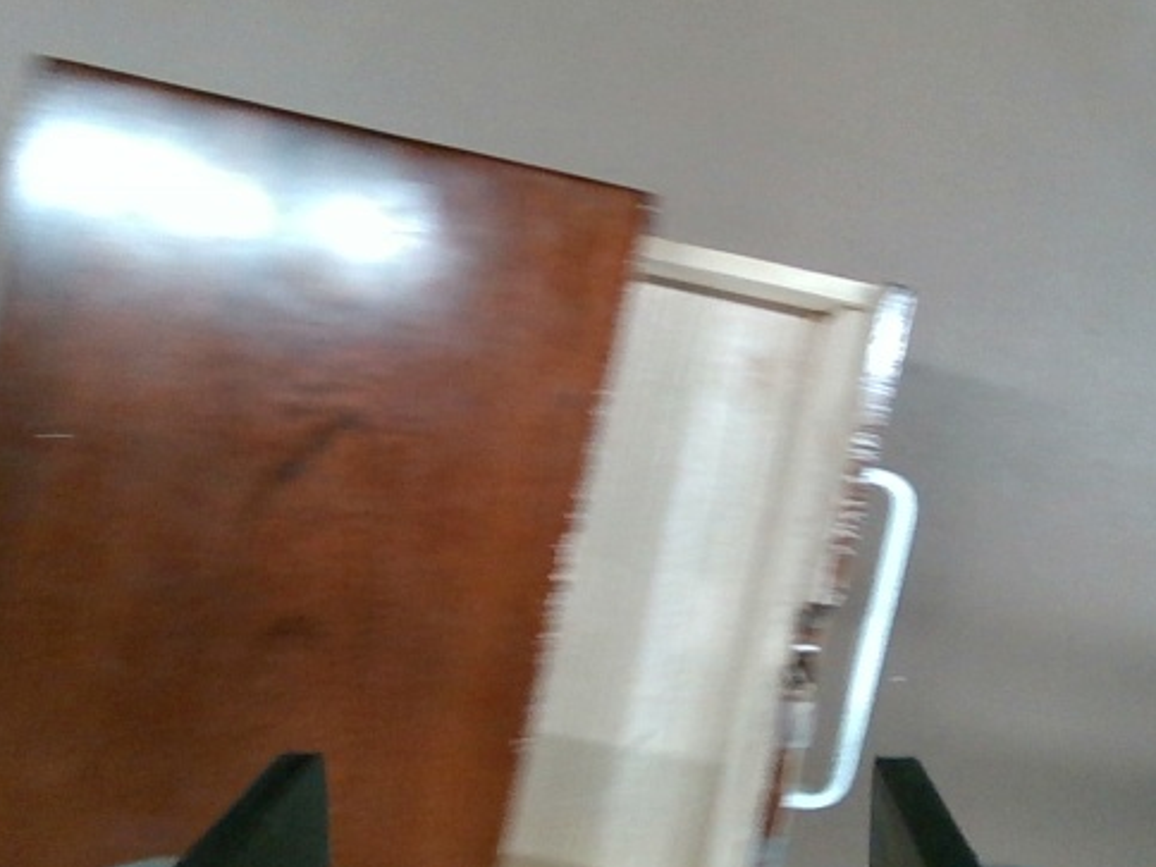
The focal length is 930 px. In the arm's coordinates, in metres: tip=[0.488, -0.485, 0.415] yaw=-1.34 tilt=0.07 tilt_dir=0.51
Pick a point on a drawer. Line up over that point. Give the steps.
Drawer: pixel (698, 586)
Where the gripper would land: (649, 564)
Offset right in the image ≈ 0.024 m
Offset up in the image ≈ -0.012 m
Image right, in the arm's axes = (cos(yaw), sin(yaw)) = (cos(-1.34), sin(-1.34)) = (0.229, -0.973)
Image up, in the arm's axes = (-sin(yaw), cos(yaw)) = (0.973, 0.229)
Move = offset right × image right + offset up × image up = 0.024 × (0.229, -0.973) + (-0.012) × (0.973, 0.229) = (-0.006, -0.026) m
Target = tip + move = (0.488, -0.485) + (-0.006, -0.026) = (0.482, -0.511) m
Length of the move = √((-0.006)² + (-0.026)²) = 0.027 m
Lined up before the move (within 0.02 m)? 0.027 ≥ 0.02, so no
